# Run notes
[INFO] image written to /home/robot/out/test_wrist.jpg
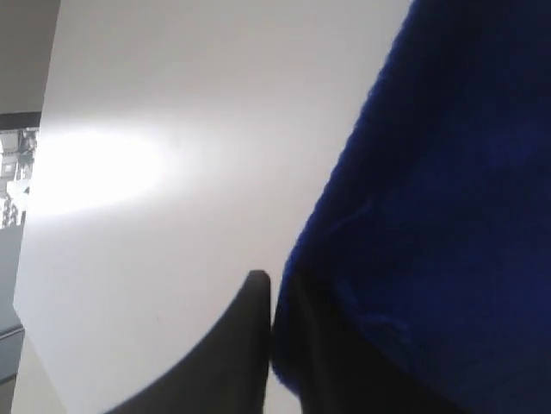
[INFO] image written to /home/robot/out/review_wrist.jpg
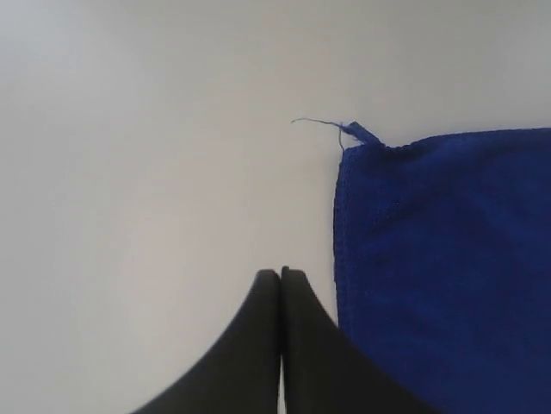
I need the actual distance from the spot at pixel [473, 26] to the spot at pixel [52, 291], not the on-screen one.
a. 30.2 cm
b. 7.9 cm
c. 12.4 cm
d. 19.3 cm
a.
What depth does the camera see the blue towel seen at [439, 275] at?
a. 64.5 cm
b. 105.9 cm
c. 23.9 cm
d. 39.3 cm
c.
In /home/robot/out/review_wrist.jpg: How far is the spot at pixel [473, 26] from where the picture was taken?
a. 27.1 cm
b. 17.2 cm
a.
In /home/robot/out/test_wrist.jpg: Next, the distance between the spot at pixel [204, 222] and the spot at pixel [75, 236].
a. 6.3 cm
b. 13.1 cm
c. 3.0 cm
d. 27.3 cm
d.
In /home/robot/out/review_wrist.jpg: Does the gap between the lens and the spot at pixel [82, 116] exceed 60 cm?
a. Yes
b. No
b.
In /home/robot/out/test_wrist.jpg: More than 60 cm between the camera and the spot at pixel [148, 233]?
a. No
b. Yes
a.
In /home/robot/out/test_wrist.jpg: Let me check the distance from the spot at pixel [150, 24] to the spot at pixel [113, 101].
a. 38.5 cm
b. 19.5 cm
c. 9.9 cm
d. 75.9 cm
c.
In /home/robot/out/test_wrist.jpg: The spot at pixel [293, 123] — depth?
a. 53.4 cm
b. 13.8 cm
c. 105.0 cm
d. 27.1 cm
d.
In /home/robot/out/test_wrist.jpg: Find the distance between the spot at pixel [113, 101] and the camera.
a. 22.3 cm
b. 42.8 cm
b.
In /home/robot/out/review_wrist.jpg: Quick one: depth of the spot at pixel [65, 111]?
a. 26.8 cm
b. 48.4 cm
a.
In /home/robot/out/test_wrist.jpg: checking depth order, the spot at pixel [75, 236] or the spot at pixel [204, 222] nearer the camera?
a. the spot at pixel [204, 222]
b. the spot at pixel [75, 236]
a.
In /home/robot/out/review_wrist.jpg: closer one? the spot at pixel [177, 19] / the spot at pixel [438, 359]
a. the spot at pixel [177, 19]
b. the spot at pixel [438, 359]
b.
